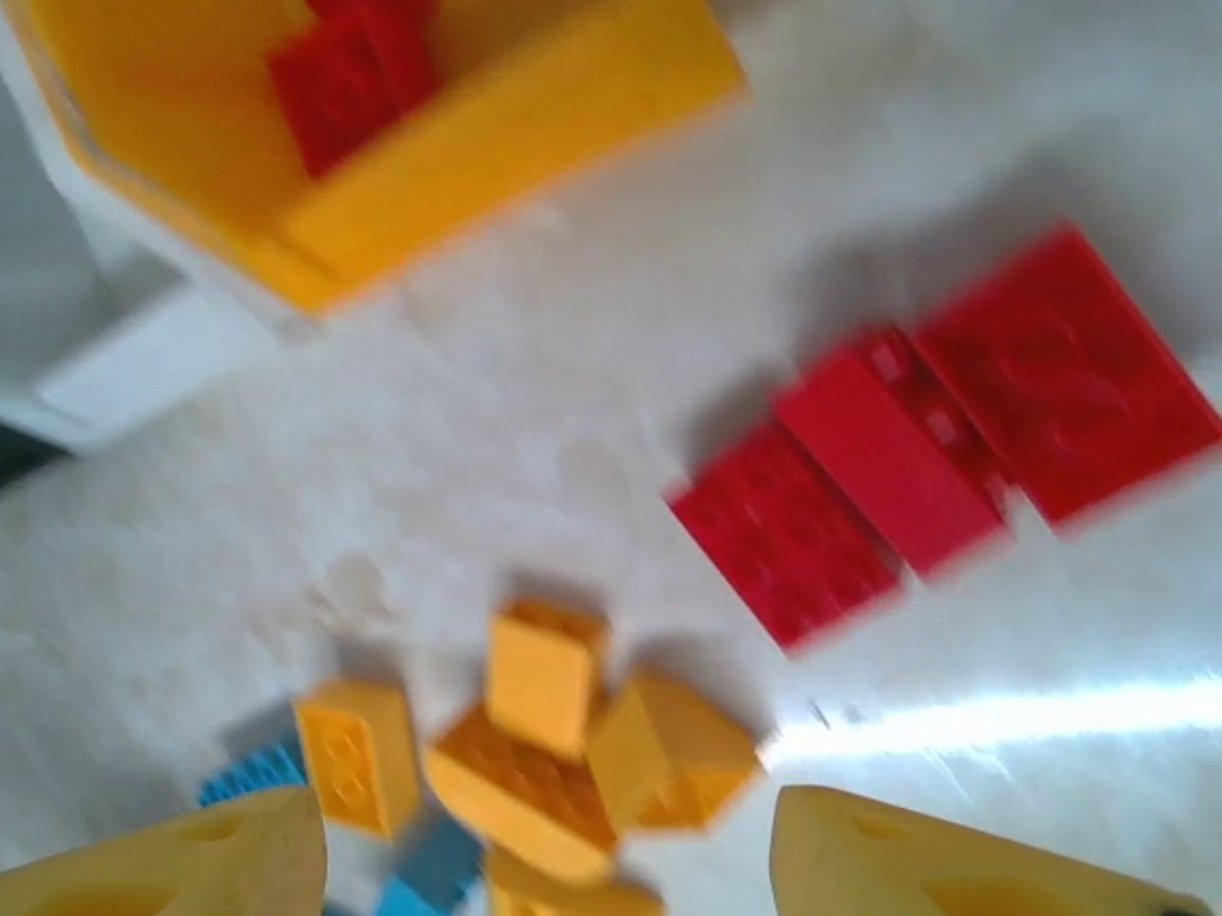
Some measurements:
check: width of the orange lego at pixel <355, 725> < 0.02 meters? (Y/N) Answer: N
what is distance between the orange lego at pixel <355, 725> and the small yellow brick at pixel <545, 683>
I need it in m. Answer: I'd say 0.077 meters.
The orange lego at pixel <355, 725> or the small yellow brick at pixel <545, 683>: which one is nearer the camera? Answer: That would be the small yellow brick.
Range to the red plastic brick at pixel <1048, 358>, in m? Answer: Looks like 0.151 meters.
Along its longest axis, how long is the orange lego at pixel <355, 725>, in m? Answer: Roughly 0.054 meters at its longest.
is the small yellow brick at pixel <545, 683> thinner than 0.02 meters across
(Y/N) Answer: N
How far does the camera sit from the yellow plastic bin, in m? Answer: Depth: 0.184 meters.
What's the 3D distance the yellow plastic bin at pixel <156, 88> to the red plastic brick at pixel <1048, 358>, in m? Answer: It's about 0.193 meters.
